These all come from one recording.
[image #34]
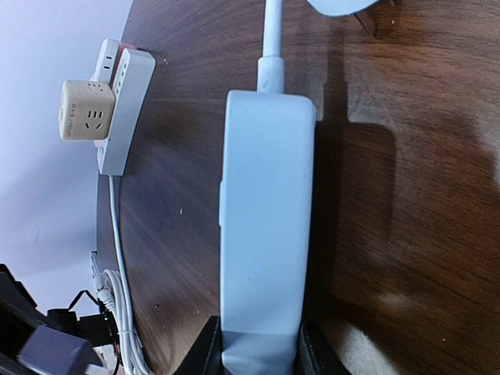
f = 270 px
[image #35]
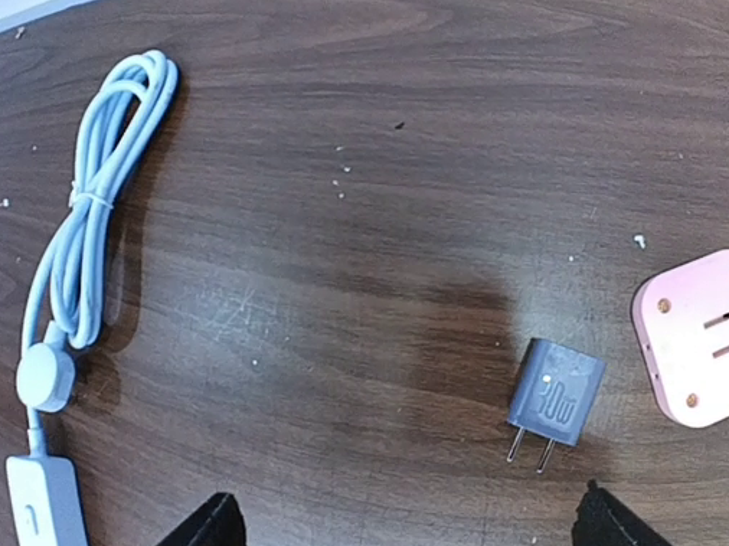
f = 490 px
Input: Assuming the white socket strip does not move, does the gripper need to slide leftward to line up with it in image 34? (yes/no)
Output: Yes
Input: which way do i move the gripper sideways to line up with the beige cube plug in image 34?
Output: Left
